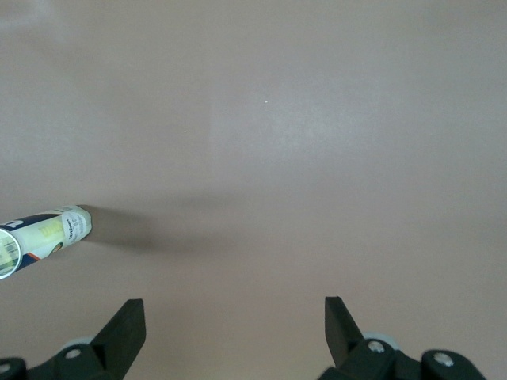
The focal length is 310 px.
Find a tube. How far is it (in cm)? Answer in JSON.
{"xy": [47, 233], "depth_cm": 47.7}
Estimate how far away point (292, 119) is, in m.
0.604
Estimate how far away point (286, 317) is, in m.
0.653
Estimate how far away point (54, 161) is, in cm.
60.7
